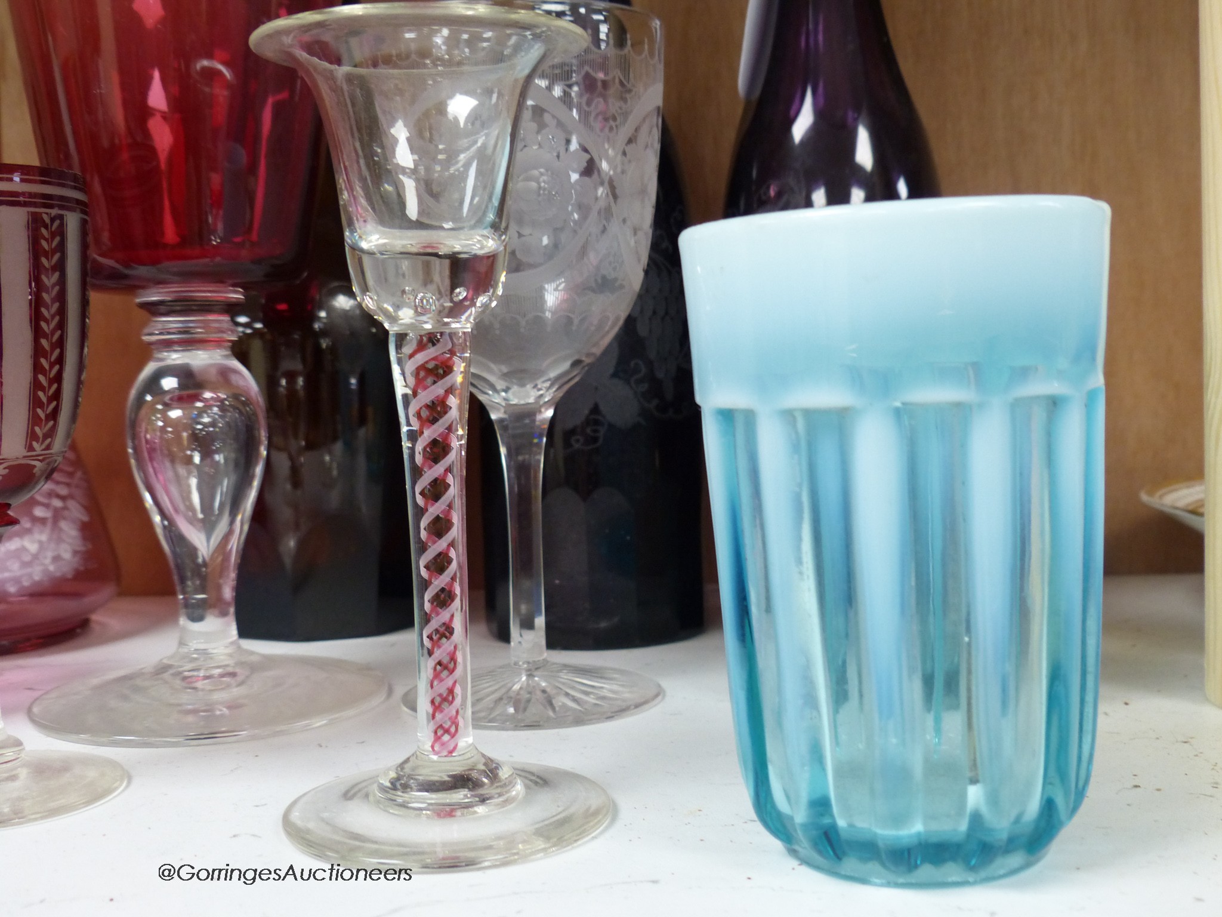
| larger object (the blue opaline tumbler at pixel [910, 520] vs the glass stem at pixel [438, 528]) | blue opaline tumbler |
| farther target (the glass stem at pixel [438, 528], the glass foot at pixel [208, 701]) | glass foot |
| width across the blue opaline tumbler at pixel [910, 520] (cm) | 6.0 |
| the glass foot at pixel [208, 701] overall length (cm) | 8.0 |
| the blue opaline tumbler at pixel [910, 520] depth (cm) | 30.6 |
